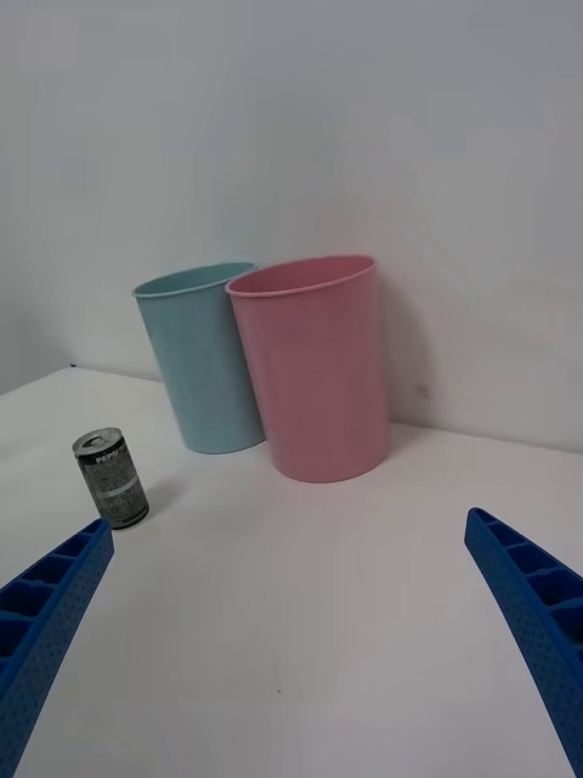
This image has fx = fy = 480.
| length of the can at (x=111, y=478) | 11 centimetres. |
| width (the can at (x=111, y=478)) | 5 centimetres. |
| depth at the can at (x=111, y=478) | 50 centimetres. |
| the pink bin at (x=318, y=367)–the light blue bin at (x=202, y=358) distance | 17 centimetres. |
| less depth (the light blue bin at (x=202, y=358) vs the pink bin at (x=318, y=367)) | The pink bin. |
